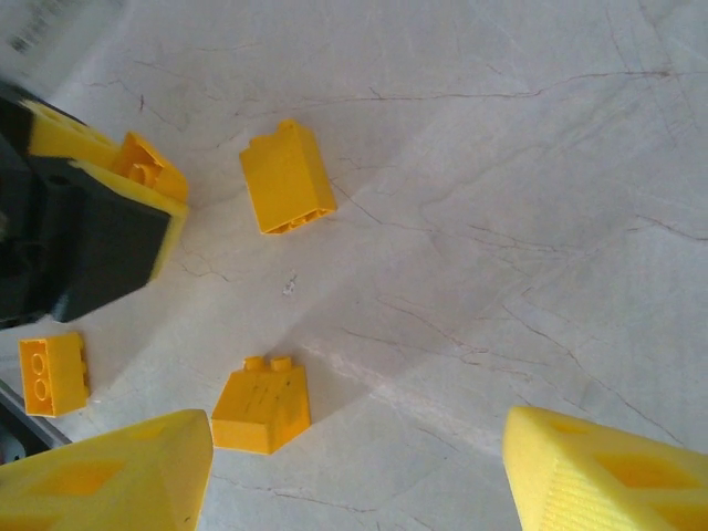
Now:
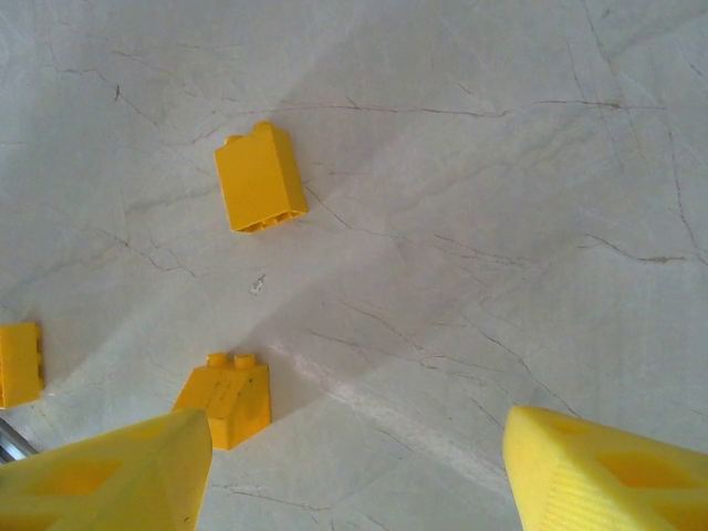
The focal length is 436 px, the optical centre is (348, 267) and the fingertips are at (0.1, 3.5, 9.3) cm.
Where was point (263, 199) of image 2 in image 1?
[291, 199]
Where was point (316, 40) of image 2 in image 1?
[336, 32]
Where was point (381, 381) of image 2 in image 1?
[421, 379]
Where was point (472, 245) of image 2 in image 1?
[511, 233]
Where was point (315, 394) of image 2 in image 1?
[354, 395]
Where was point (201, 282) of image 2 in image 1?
[234, 286]
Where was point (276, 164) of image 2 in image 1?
[301, 163]
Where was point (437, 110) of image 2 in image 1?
[466, 94]
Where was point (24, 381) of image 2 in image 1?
[72, 389]
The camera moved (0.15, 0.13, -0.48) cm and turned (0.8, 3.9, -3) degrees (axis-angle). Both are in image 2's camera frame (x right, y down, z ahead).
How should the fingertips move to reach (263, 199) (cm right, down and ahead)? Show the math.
Match in image 1: (291, 199)
Lens distortion: small
With the camera's turn undone = (291, 199) rotated by (-0.8, -3.9, 3) degrees = (264, 201)
Parallax in y = 201 − 199 = 2 px, too small to triangulate
Depth by eye ≈ 18.5 cm
Right of the camera = (x − centre x) × depth / focal length = (263 − 348) × 18.5 / 436 = -3.6 cm
Down from the camera = (y − centre y) × depth / focal length = (199 − 267) × 18.5 / 436 = -2.9 cm
From the fingertips = (right, down, depth) − fingertips = (-3.6, -2.9, 18.5) − (0.1, 3.5, 9.3) = (-3.7, -6.4, 9.2) cm
Between the fingers? no
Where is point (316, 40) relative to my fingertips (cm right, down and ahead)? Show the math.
Match in image 1: (336, 32)
Lens distortion: small
With the camera's turn undone = (336, 32) rotated by (-0.8, -3.9, 3) degrees = (319, 38)
Parallax in x = 319 − 316 = 3 px, too small to triangulate
Depth by eye ≈ 19.0 cm
Right of the camera = (x − centre x) × depth / focal length = (316 − 348) × 19.0 / 436 = -1.4 cm
Down from the camera = (y − centre y) × depth / focal length = (40 − 267) × 19.0 / 436 = -9.9 cm
From the fingertips = (right, down, depth) − fingertips = (-1.4, -9.9, 19.0) − (0.1, 3.5, 9.3) = (-1.5, -13.4, 9.7) cm
Between the fingers? no
